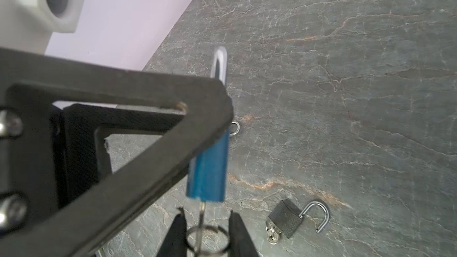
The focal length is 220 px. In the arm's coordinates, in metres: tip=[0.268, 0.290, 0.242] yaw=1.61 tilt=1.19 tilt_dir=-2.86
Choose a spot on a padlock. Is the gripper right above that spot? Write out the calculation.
Padlock: at (283, 222)
Where the gripper would land: (204, 225)
Offset right in the picture: about -0.017 m (measured parallel to the ground, though from here the point appears right of the landing spot)
Offset up in the picture: about 0.034 m
Picture right, in the arm's axes = (cos(yaw), sin(yaw)) = (cos(1.61), sin(1.61)) = (-0.039, 0.999)
Picture up, in the arm's axes = (-sin(yaw), cos(yaw)) = (-0.999, -0.039)
Move = offset right * picture right + offset up * picture up = -0.017 * (-0.039, 0.999) + 0.034 * (-0.999, -0.039) = (-0.033, -0.018) m
New position = tip + move = (0.268, 0.290) + (-0.033, -0.018) = (0.235, 0.272) m
Length of the move = sqrt((-0.033)^2 + (-0.018)^2) = 0.038 m
Lined up (within 0.02 m)? 0.038 >= 0.02, so no
